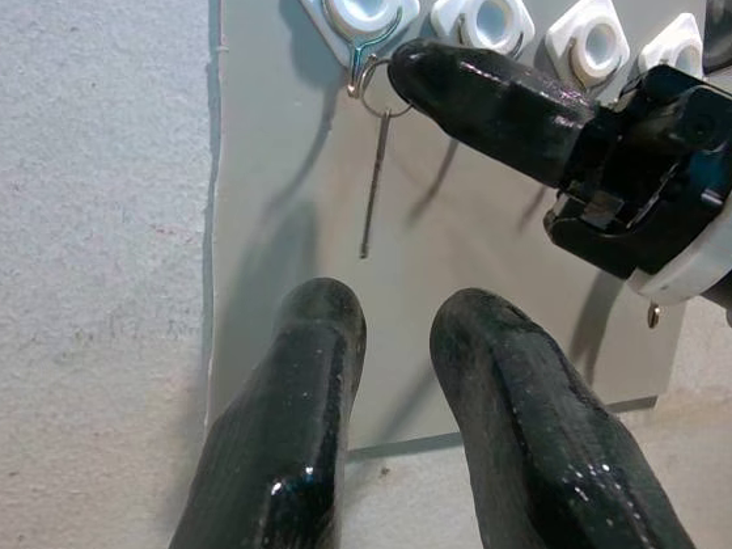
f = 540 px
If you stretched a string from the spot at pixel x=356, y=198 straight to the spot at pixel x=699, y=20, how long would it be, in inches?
Approximately 8.7 in.

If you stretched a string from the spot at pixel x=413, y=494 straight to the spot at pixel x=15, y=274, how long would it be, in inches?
Approximately 8.6 in.

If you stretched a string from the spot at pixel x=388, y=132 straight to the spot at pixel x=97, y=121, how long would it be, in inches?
Approximately 4.4 in.

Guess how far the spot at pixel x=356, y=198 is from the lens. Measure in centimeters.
The depth is 22.8 cm.

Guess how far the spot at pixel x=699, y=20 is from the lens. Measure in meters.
Estimated at 0.289 m.

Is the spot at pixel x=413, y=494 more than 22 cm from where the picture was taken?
yes

